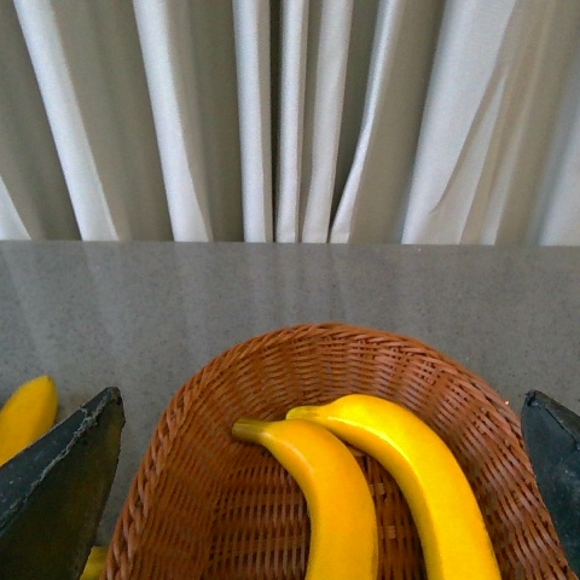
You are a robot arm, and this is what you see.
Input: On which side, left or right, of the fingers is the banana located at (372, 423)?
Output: right
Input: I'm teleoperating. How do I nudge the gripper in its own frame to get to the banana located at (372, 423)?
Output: 53 mm right / 170 mm down / 164 mm forward
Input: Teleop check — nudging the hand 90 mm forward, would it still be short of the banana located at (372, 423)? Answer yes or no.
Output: yes
